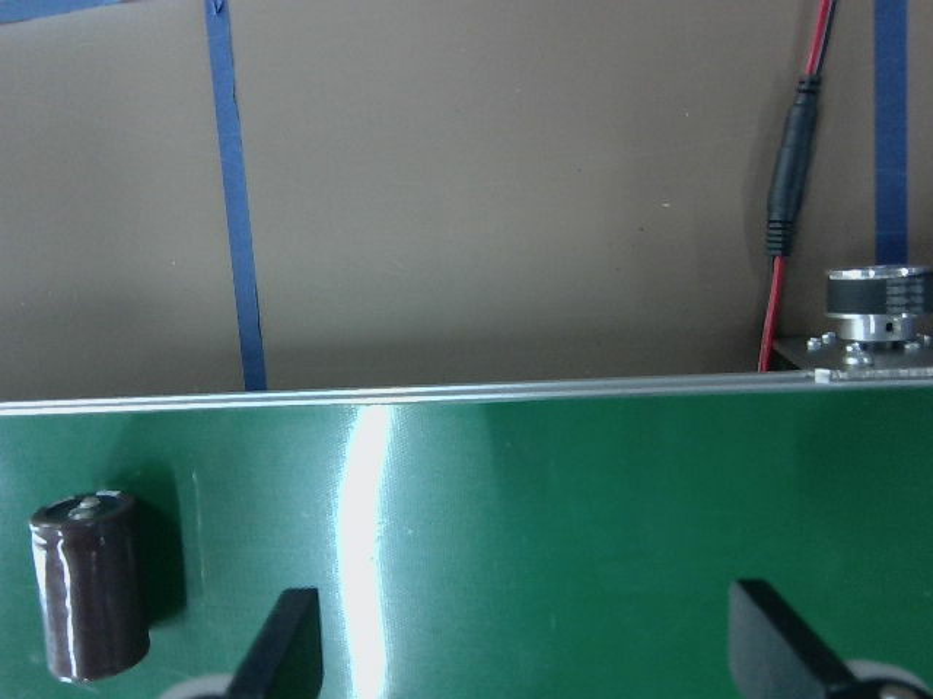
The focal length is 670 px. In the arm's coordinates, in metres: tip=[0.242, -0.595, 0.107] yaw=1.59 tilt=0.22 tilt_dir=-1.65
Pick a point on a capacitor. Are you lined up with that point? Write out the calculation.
Capacitor: at (92, 587)
Going straight down, the gripper lands at: (542, 535)
Gap right in the picture ≈ -0.141 m
Gap up in the picture ≈ -0.019 m
Picture right, in the arm's axes = (cos(yaw), sin(yaw)) = (cos(1.59), sin(1.59)) = (-0.019, 1.000)
Picture up, in the arm's axes = (-sin(yaw), cos(yaw)) = (-1.000, -0.019)
Move = gap right × picture right + gap up × picture up = -0.141 × (-0.019, 1.000) + (-0.019) × (-1.000, -0.019) = (0.022, -0.141) m
Goal = tip + move = (0.242, -0.595) + (0.022, -0.141) = (0.264, -0.736) m
Length of the move = √(0.022² + (-0.141)²) = 0.143 m
Lined up (within 0.02 m)? 0.143 ≥ 0.02, so no
